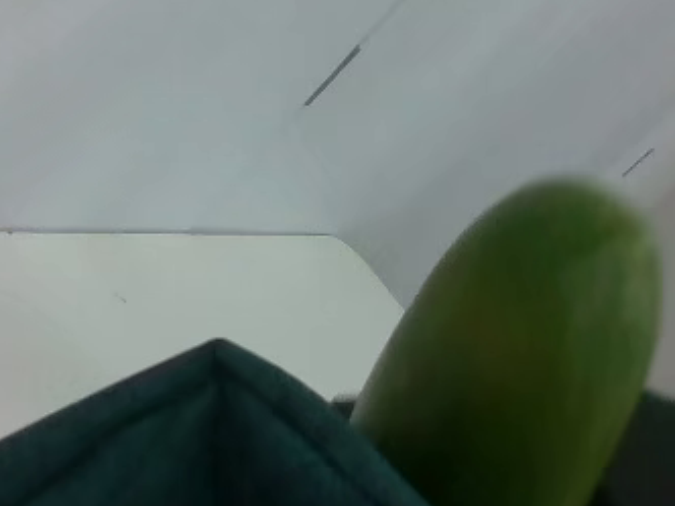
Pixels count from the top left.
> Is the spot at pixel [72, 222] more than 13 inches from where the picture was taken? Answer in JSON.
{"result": true}
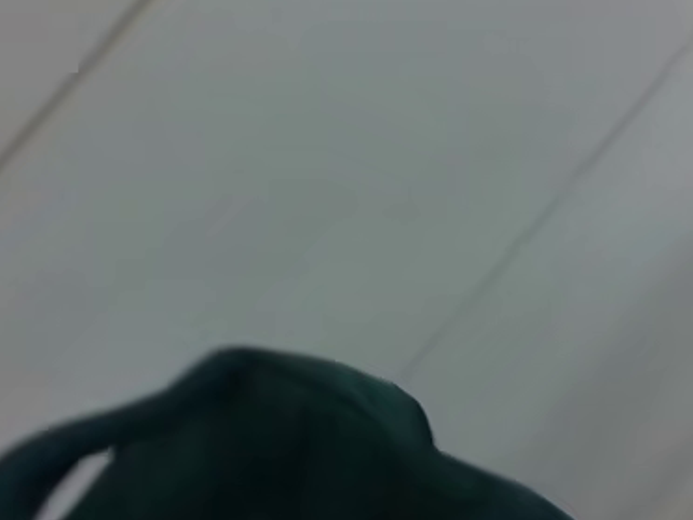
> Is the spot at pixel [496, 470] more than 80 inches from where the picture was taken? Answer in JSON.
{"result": false}
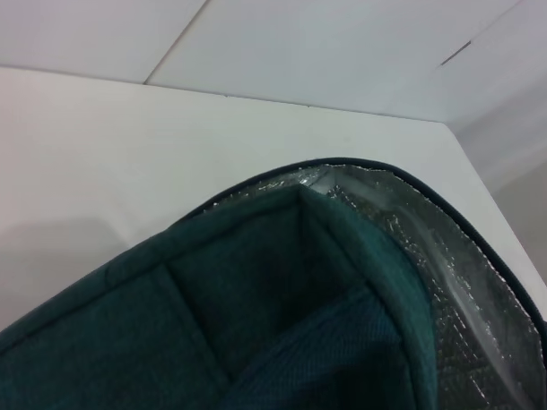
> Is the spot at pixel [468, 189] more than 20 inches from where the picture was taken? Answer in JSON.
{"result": true}
